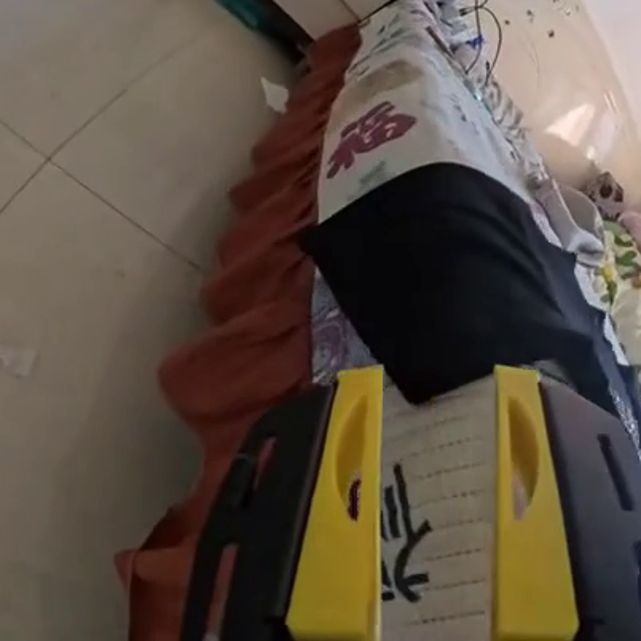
What distance separates point x=149, y=85 from the camera?
a: 140.5cm
b: 211.8cm
c: 93.2cm
c
What is the depth separation between point x=499, y=348 and point x=86, y=182, the farther of the two?
a: 21.7cm
b: 10.4cm
c: 45.5cm
c
Say the depth of point x=482, y=303.
a: 45.5cm
b: 27.2cm
c: 76.1cm
b
What distance is point x=394, y=365 from the camera at?
a: 27.1cm
b: 51.1cm
a
Distance of point x=396, y=563 from the lens?
a: 30.7cm
b: 9.2cm
c: 20.5cm
d: 13.7cm
c
